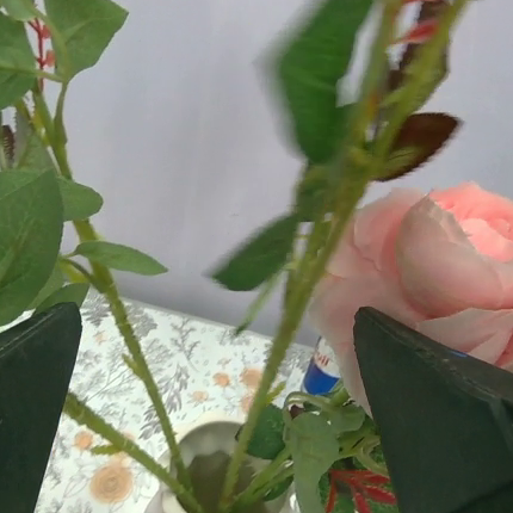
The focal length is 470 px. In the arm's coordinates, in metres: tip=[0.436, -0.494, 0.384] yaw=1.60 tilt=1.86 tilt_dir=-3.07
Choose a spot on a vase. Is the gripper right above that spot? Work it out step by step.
Vase: at (211, 493)
Where the gripper would land: (184, 511)
Error right in the image ≈ 0.013 m
Error up in the image ≈ 0.016 m
Image right, in the arm's axes = (cos(yaw), sin(yaw)) = (cos(1.60), sin(1.60)) = (-0.029, 1.000)
Image up, in the arm's axes = (-sin(yaw), cos(yaw)) = (-1.000, -0.029)
Move = error right × image right + error up × image up = 0.013 × (-0.029, 1.000) + 0.016 × (-1.000, -0.029) = (-0.016, 0.013) m
Goal = tip + move = (0.436, -0.494) + (-0.016, 0.013) = (0.420, -0.481) m
Distance to move = √((-0.016)² + 0.013²) = 0.021 m
Lined up (within 0.02 m)? 0.021 ≥ 0.02, so no
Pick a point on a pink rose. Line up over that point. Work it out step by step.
Pink rose: at (456, 278)
Where the gripper would land: (184, 511)
Error right in the image ≈ 0.052 m
Error up in the image ≈ -0.027 m, ignoring height (the point only appears above the landing spot because of the viewpoint)
Image right, in the arm's axes = (cos(yaw), sin(yaw)) = (cos(1.60), sin(1.60)) = (-0.029, 1.000)
Image up, in the arm's axes = (-sin(yaw), cos(yaw)) = (-1.000, -0.029)
Move = error right × image right + error up × image up = 0.052 × (-0.029, 1.000) + (-0.027) × (-1.000, -0.029) = (0.025, 0.053) m
Goal = tip + move = (0.436, -0.494) + (0.025, 0.053) = (0.461, -0.441) m
Distance to move = √(0.025² + 0.053²) = 0.059 m
Lined up to begin with (within 0.02 m)? 0.059 ≥ 0.02, so no
